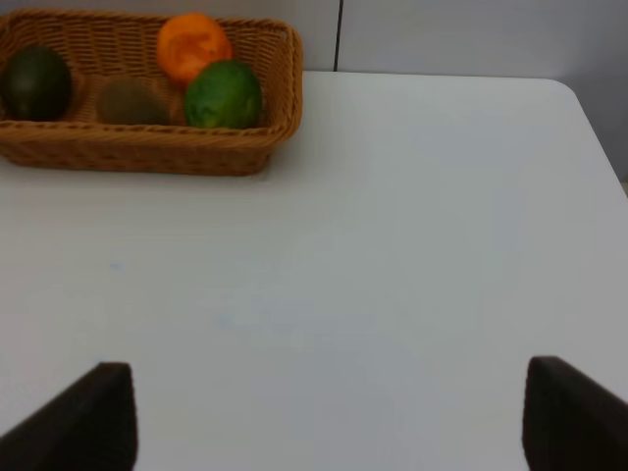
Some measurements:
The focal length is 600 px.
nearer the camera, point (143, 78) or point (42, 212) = point (42, 212)
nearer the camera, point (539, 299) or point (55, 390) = point (55, 390)
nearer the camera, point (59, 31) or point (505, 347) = point (505, 347)
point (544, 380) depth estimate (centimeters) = 11
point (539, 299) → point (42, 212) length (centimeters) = 41
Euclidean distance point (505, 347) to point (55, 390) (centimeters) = 31
